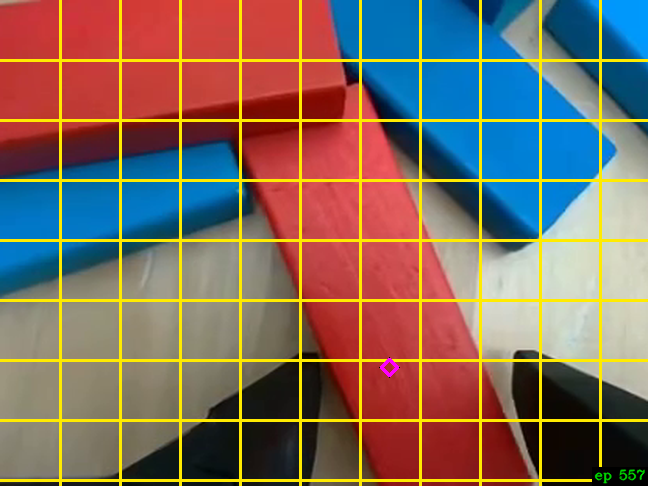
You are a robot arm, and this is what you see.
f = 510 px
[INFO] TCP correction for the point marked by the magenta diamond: Left: 0.6 cm, then up: 0.6 cm
